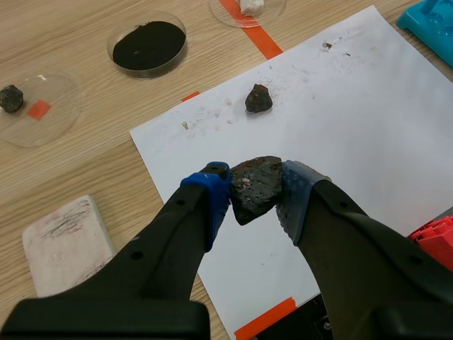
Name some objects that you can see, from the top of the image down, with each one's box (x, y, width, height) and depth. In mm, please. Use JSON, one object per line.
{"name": "orange tape", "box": [219, 0, 64, 60], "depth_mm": 306}
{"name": "white paper sheet", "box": [131, 6, 322, 333], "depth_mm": 265}
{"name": "petri dish", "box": [107, 11, 81, 68], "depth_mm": 302}
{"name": "black powder", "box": [113, 21, 73, 56], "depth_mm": 306}
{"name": "petri dish", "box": [0, 72, 82, 75], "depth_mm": 288}
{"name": "orange tape", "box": [28, 100, 23, 20], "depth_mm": 287}
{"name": "blue plastic object", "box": [277, 161, 53, 85], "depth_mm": 113}
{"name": "blue plastic object", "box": [180, 162, 51, 89], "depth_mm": 118}
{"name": "black plastic part", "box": [298, 181, 155, 159], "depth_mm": 83}
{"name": "black plastic part", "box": [0, 185, 210, 155], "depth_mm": 67}
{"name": "red plastic part", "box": [408, 217, 45, 54], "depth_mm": 198}
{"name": "orange tape", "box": [234, 298, 63, 42], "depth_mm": 203}

